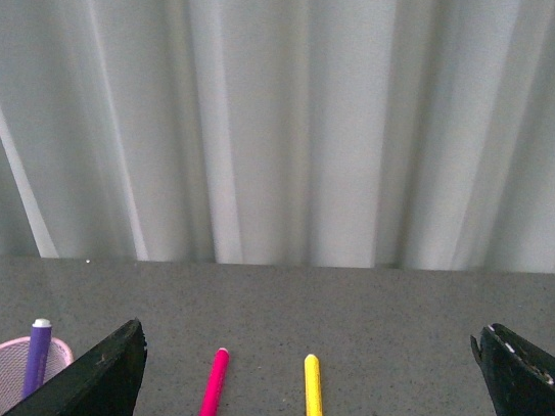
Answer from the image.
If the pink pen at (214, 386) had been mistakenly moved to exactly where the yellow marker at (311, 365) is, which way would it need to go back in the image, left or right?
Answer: left
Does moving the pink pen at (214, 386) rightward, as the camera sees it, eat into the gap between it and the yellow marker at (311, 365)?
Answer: yes
